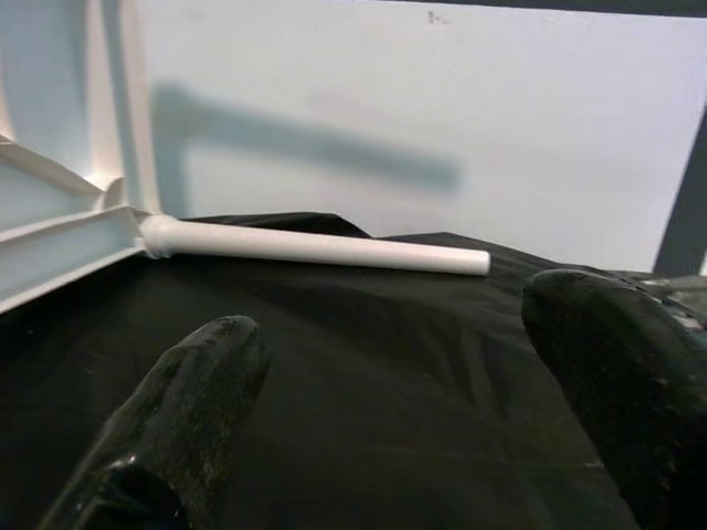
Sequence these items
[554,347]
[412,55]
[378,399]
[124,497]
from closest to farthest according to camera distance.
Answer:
[124,497], [554,347], [378,399], [412,55]

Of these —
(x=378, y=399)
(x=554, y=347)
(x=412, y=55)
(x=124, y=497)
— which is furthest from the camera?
(x=412, y=55)

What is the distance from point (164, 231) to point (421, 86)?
40.5cm

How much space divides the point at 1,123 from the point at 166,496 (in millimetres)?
352

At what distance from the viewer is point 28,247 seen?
1.117ft

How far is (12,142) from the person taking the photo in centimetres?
31.3

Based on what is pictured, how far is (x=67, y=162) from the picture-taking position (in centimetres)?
39.5

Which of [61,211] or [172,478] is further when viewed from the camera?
[61,211]

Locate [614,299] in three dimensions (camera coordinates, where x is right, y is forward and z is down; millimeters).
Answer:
(44, 75, 7)

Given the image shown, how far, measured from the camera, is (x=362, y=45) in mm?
626

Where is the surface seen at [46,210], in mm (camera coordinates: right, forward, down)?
(-248, 358, -38)

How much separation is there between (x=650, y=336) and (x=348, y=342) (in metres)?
0.303

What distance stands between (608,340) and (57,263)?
41.5 centimetres

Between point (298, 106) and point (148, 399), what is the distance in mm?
626

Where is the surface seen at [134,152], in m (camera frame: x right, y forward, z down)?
(-0.220, 0.445, -0.105)

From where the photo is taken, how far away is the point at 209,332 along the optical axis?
86 millimetres

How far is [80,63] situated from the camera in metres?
0.407

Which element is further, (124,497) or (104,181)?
(104,181)

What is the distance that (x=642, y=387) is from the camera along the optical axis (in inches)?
2.57

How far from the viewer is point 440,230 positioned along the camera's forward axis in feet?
2.272

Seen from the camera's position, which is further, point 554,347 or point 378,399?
point 378,399

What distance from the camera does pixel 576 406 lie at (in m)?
0.082
